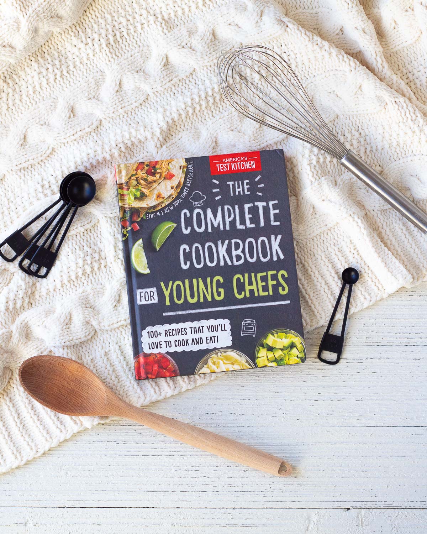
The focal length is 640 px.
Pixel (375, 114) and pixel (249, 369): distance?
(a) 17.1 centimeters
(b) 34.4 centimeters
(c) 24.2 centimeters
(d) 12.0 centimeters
b
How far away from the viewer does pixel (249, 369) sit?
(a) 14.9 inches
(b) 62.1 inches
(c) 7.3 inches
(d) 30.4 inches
d
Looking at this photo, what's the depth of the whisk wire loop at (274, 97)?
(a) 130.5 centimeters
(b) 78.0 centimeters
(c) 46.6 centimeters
b
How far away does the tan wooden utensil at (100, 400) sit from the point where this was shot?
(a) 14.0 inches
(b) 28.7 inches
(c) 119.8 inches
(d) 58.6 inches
b
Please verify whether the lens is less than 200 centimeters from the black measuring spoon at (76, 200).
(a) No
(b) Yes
b
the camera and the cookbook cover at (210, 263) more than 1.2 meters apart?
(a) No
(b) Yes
a
